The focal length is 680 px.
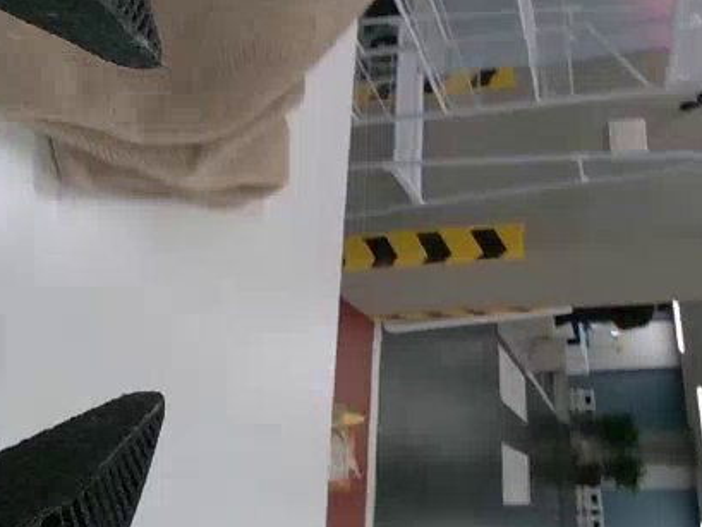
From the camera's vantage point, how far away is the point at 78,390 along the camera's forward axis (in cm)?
33.2

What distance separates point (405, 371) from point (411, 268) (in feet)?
4.461

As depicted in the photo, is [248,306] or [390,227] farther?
[390,227]

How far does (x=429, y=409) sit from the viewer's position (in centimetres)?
405.4

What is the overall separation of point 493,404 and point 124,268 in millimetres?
6023

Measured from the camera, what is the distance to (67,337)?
0.328 m

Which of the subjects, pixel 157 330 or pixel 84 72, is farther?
pixel 157 330

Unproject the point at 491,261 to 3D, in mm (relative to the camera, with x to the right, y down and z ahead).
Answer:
(484, -6, 2290)

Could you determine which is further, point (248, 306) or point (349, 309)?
point (349, 309)

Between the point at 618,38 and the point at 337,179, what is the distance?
197.9 cm

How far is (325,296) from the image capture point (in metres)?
0.600

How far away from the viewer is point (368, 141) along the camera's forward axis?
2.440 meters

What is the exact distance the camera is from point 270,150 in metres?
0.444

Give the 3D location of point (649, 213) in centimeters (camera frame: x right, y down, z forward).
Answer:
(94.1, -15.6, 204.0)

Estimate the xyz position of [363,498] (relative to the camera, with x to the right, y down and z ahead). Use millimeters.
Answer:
(58, 1003, 2945)

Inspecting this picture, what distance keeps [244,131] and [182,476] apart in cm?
19.7

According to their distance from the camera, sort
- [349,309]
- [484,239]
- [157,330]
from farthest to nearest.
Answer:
[349,309] → [484,239] → [157,330]

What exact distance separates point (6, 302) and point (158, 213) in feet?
0.370

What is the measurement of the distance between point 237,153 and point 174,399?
0.146 meters

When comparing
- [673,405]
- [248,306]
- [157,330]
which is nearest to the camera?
[157,330]

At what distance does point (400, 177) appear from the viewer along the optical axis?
209.5 cm

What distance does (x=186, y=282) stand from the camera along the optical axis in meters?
0.414

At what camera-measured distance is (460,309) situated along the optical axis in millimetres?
2911
